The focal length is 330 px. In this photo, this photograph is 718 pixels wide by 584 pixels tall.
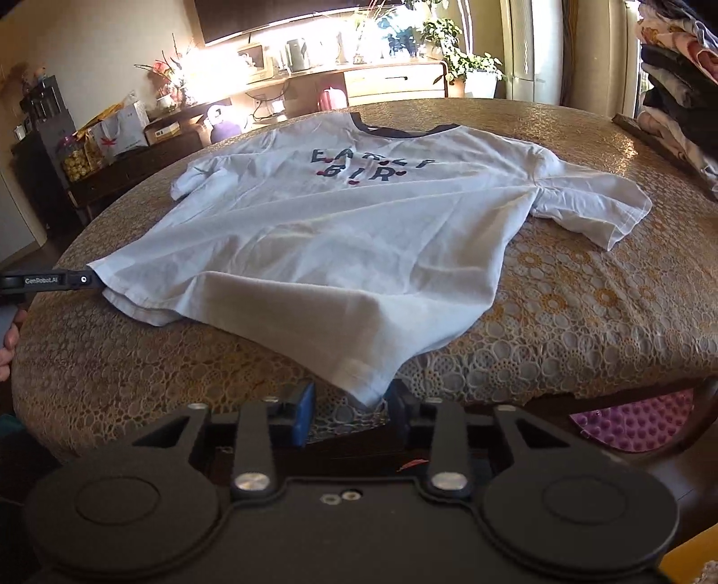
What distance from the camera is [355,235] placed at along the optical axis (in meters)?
0.24

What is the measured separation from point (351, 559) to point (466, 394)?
0.475ft

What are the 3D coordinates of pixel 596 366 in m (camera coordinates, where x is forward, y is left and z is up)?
(0.168, -0.155, -0.037)

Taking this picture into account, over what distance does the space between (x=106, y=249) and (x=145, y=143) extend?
5.572 ft

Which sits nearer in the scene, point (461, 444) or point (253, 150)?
point (461, 444)

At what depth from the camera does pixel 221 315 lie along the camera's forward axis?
0.707 feet

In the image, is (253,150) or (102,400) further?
(253,150)

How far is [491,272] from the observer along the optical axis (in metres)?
0.21

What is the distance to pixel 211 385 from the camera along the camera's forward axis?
0.628 feet

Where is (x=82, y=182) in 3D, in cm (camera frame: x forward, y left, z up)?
(158.6, 182.6, 84.8)

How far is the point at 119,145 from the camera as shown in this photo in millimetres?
1441

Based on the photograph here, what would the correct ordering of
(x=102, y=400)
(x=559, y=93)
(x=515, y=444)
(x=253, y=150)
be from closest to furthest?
(x=515, y=444) → (x=102, y=400) → (x=253, y=150) → (x=559, y=93)

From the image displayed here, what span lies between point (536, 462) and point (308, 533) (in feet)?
0.17

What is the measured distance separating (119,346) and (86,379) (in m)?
0.04

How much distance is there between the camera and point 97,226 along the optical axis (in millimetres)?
442

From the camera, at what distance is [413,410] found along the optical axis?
0.331 feet

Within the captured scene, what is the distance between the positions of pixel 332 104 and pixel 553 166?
151.4 centimetres

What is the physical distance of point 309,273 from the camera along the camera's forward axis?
0.726ft

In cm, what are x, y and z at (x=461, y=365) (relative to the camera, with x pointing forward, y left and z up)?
(17.9, -6.1, -3.2)

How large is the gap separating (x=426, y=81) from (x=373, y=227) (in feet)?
5.38

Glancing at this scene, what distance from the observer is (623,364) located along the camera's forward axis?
0.538 feet

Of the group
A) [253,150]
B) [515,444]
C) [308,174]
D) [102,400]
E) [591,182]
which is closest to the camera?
[515,444]

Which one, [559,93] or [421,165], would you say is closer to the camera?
[421,165]
